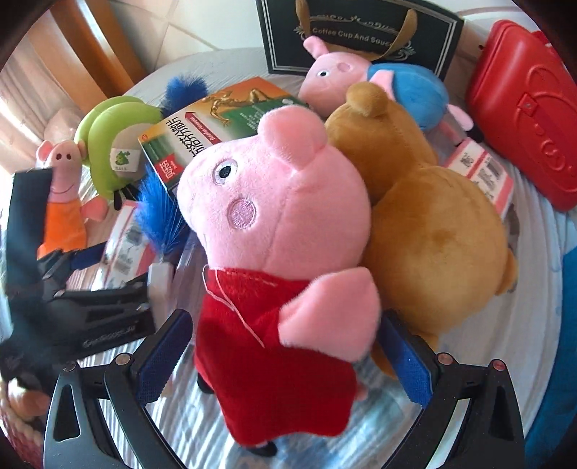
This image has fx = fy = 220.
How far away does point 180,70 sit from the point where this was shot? Its depth is about 33.6 centimetres.
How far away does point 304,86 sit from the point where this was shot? Its depth is about 19.1 centimetres.
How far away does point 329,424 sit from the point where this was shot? Its depth is about 8.7 centimetres.
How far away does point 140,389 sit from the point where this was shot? Its depth is about 5.4 centimetres.
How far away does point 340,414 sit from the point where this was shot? Its depth is about 8.8 centimetres.
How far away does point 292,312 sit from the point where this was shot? Its depth is about 8.2 centimetres.
